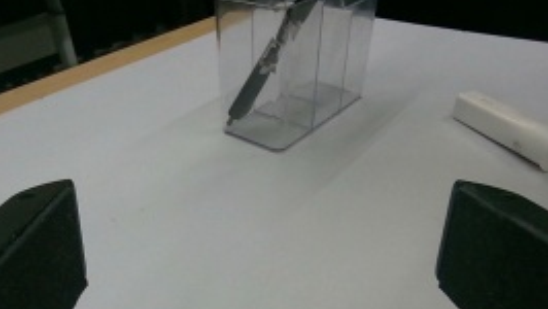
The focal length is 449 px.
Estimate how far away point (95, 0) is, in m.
1.92
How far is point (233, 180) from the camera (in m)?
0.31
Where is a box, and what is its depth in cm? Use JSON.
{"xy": [515, 130], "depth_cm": 30.5}
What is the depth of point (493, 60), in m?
0.44
